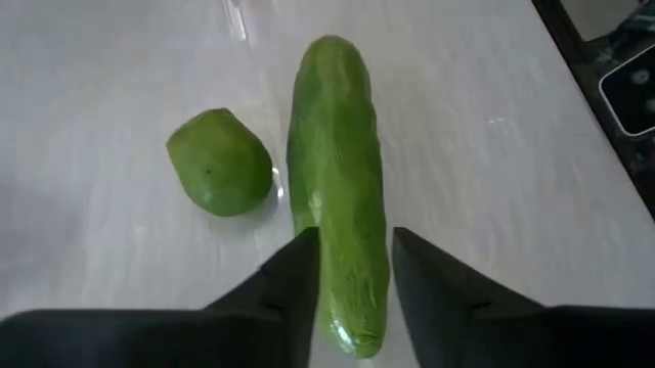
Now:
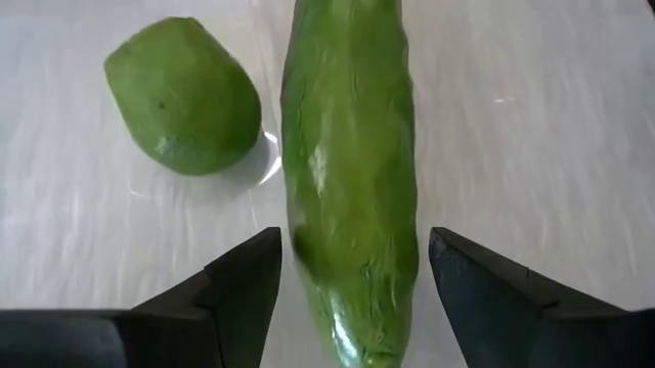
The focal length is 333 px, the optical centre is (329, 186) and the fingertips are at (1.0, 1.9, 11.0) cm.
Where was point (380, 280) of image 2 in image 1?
[361, 283]
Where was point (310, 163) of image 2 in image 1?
[309, 204]
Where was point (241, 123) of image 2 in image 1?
[260, 181]
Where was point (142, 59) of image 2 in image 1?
[194, 141]
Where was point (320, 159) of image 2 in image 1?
[317, 202]
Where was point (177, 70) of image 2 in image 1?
[218, 148]
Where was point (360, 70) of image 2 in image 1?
[341, 141]
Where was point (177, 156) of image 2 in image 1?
[217, 205]
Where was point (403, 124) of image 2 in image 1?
[374, 177]
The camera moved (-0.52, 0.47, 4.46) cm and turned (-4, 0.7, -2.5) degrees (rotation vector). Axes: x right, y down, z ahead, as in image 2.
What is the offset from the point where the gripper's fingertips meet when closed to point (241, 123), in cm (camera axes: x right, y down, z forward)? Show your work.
In image 1: (260, 181)
Lens distortion: small
Corrected for the turn = (260, 181) rotated by (4, -0.7, 2.5) degrees = (256, 155)
Shift in y = 155 - 123 = 32 px
Pixels from centre = 155 - 186 = -31 px
Depth = (focal length * move down - pixels from centre * move ahead) / shift = (333 * 0.47 - (-31) * 4.46) / 32 = (156.51 - (-138.26)) / 32 = 294.77 / 32 = 9.2 cm
Right of the camera = (x - centre x) * depth / focal length = (241 - 329) * 9.2 / 333 = -2.4 cm
Down from the camera = (y - centre y) * depth / focal length = (123 - 186) * 9.2 / 333 = -1.7 cm
From the fingertips = (right, down, depth) - fingertips = (-2.4, -1.7, 9.2) - (1.0, 1.9, 11.0) = (-3.4, -3.6, -1.8) cm
Would the fingertips close on that exact spot? no
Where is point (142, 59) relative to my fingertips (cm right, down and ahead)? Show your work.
In image 1: (194, 141)
Lens distortion: small
Corrected for the turn = (194, 141) rotated by (4, -0.7, 2.5) degrees = (190, 111)
Shift in y = 111 - 59 = 52 px
Pixels from centre = 111 - 186 = -75 px
Depth = (focal length * move down - pixels from centre * move ahead) / shift = (333 * 0.47 - (-75) * 4.46) / 52 = (156.51 - (-334.5)) / 52 = 491.01 / 52 = 9.4 cm
Right of the camera = (x - centre x) * depth / focal length = (142 - 329) * 9.4 / 333 = -5.3 cm
Down from the camera = (y - centre y) * depth / focal length = (59 - 186) * 9.4 / 333 = -3.6 cm
From the fingertips = (right, down, depth) - fingertips = (-5.3, -3.6, 9.4) - (1.0, 1.9, 11.0) = (-6.3, -5.5, -1.6) cm
Would the fingertips close on that exact spot? no
